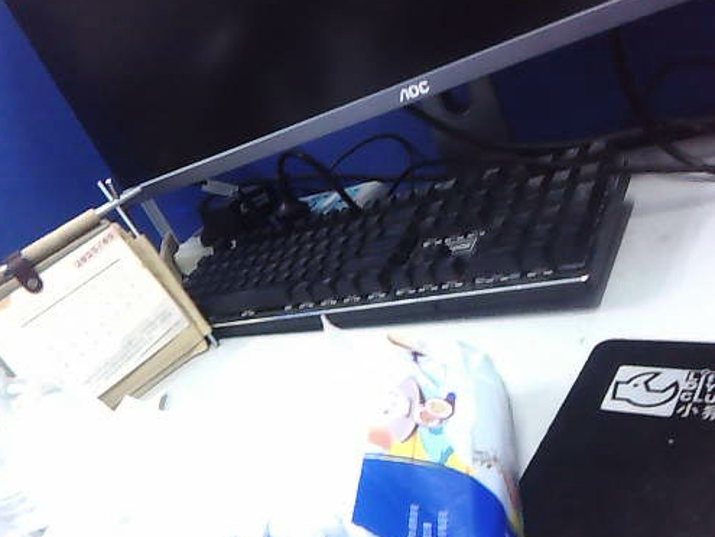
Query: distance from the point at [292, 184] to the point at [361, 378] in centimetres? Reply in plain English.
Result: The actual distance between the point at [292, 184] and the point at [361, 378] is close to 44.5 cm.
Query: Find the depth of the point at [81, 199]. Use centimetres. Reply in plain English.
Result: Along the camera's viewing axis, the point at [81, 199] is 84.5 cm out.
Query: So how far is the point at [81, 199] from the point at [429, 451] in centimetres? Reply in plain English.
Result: The distance from the point at [81, 199] to the point at [429, 451] is 71.6 cm.
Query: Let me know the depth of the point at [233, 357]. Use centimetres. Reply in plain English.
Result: In this image, the depth of the point at [233, 357] is roughly 55.7 cm.
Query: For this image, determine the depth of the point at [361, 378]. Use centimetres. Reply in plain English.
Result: Relative to the camera, the point at [361, 378] sits at a depth of 29.7 cm.
